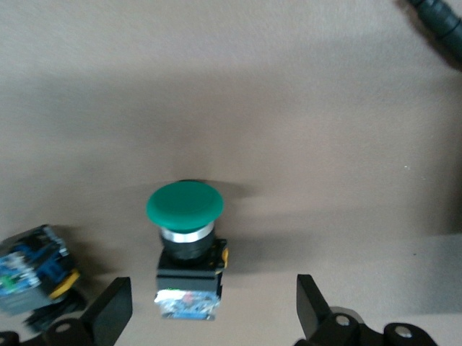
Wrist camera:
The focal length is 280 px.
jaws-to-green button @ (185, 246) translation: left by 0.01 m / up by 0.03 m / back by 0.02 m
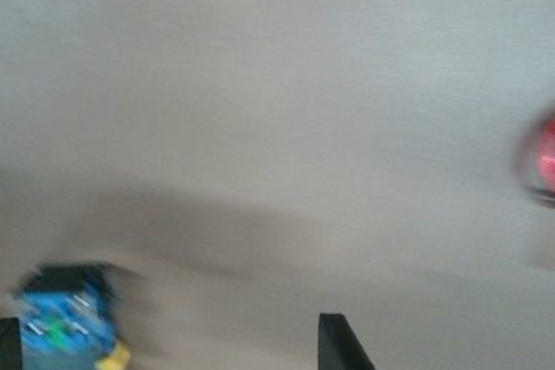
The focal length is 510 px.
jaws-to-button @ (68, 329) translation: left by 0.04 m / down by 0.02 m / forward by 0.03 m
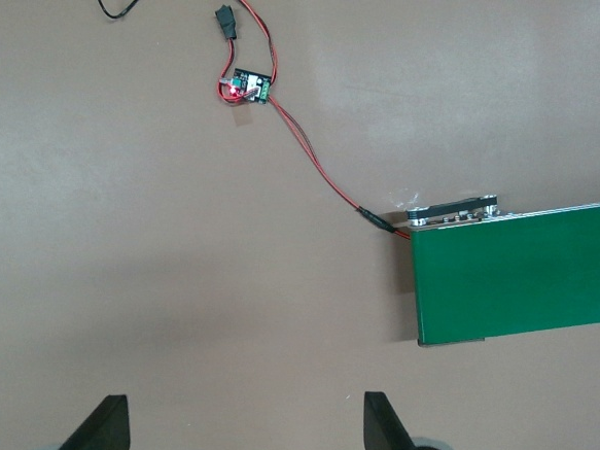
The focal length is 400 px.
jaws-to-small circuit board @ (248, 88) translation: left by 0.02 m / up by 0.24 m / forward by 0.37 m
